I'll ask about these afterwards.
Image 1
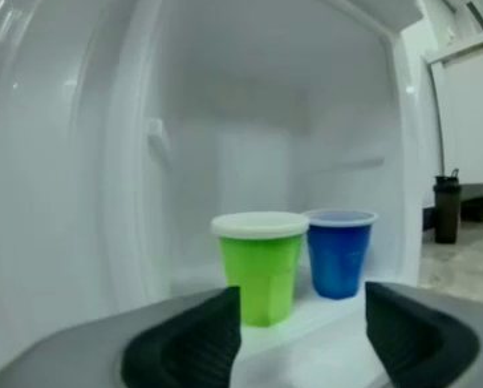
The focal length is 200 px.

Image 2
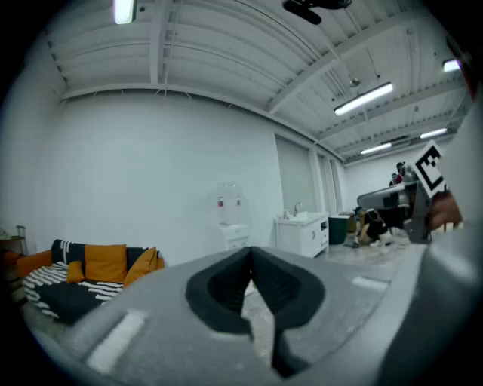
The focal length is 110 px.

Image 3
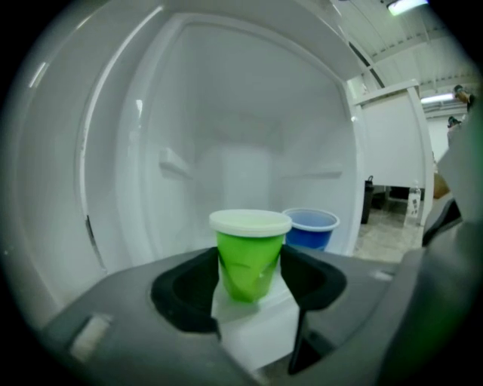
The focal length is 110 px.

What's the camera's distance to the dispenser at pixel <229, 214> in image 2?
About 1.277 meters.
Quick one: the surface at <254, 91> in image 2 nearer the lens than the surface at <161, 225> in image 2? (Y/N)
N.
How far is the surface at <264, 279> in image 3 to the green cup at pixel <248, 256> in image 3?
About 0.031 meters.
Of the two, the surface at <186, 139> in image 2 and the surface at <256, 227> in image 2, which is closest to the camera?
The surface at <186, 139> in image 2.
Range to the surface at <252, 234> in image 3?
About 0.070 meters.
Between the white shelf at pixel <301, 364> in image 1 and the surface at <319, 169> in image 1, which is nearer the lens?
The white shelf at pixel <301, 364> in image 1.
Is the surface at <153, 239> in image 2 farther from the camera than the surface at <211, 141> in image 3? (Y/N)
Y.
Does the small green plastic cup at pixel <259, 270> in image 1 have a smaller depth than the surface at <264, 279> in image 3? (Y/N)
N.
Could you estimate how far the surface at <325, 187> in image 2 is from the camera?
About 3.697 meters.
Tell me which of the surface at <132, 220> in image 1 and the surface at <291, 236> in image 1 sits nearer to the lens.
The surface at <132, 220> in image 1.
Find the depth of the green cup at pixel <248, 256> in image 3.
About 0.075 meters.
